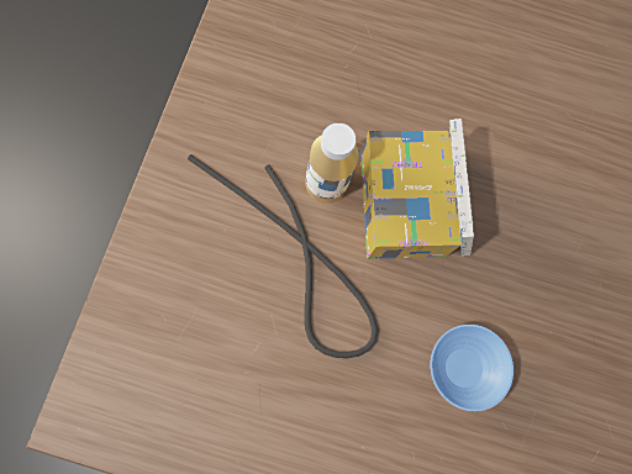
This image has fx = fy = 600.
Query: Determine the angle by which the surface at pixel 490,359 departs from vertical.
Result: ~46 degrees.
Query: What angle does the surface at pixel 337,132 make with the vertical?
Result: ~90 degrees.
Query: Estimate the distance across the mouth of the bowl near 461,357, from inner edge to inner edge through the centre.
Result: ~7.9cm.
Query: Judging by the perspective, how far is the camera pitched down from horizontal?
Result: ~75 degrees.
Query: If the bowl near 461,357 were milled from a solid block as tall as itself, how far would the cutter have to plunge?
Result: ~2.5cm.
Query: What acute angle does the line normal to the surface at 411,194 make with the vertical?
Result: ~0 degrees.
